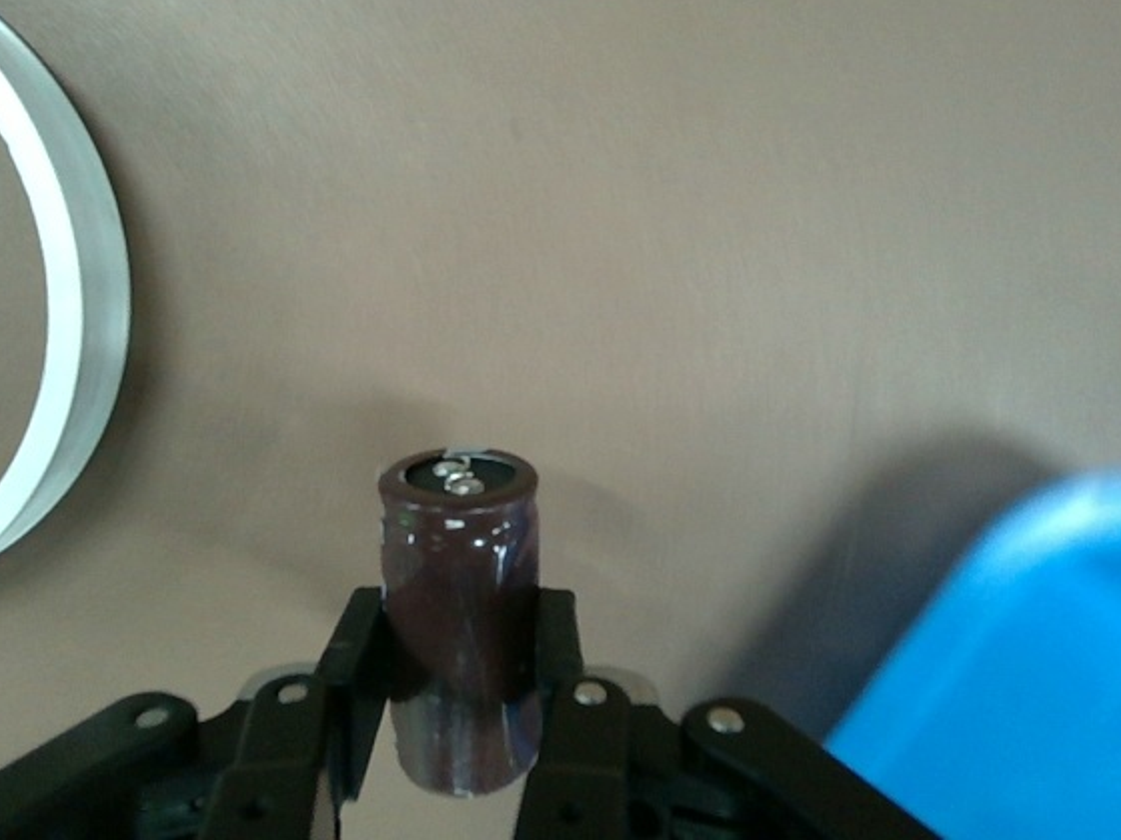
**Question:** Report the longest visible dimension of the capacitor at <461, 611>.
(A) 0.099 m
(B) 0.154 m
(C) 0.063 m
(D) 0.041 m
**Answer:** (C)

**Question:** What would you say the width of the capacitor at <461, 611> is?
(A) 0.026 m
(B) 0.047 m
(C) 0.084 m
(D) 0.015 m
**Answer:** (A)

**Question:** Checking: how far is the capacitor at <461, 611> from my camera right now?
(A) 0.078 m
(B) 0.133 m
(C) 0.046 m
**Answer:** (B)

